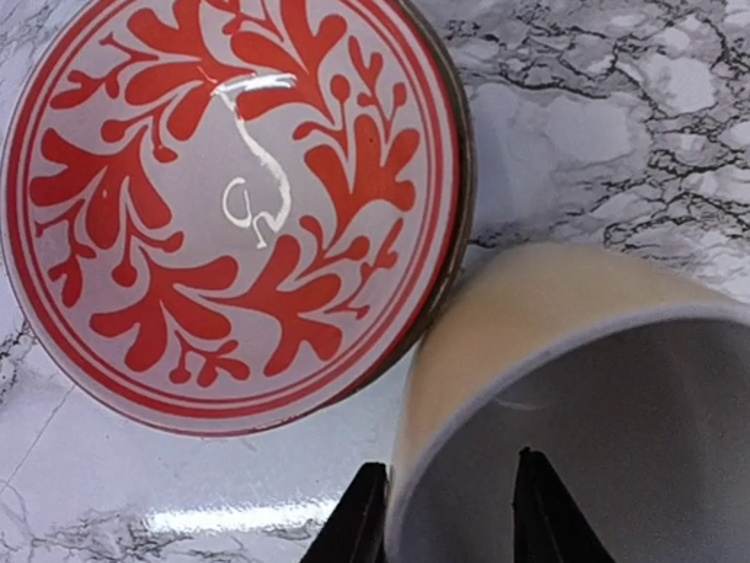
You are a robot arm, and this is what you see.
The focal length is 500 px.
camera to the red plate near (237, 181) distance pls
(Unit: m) 0.143
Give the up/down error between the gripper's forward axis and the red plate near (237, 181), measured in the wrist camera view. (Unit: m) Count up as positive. 0.038
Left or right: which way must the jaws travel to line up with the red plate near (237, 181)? left
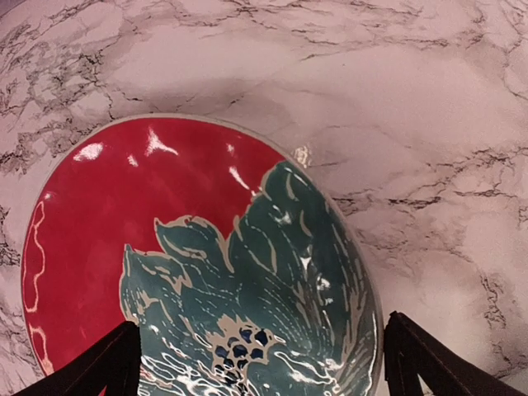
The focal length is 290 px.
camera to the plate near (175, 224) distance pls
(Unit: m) 0.132
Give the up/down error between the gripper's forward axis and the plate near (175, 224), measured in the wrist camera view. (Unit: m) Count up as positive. 0.018
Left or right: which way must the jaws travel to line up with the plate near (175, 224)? left
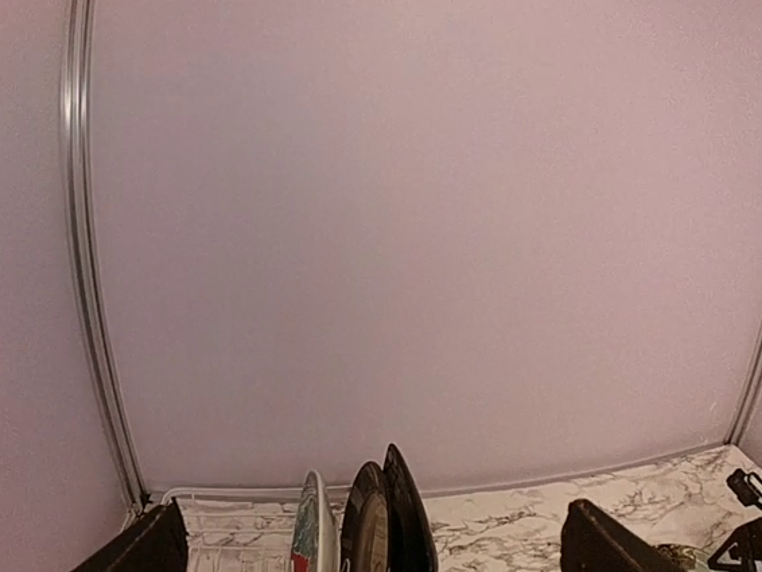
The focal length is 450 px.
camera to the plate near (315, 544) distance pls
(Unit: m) 0.342
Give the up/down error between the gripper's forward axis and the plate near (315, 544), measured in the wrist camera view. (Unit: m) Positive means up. -0.243
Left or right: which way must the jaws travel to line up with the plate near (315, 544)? left
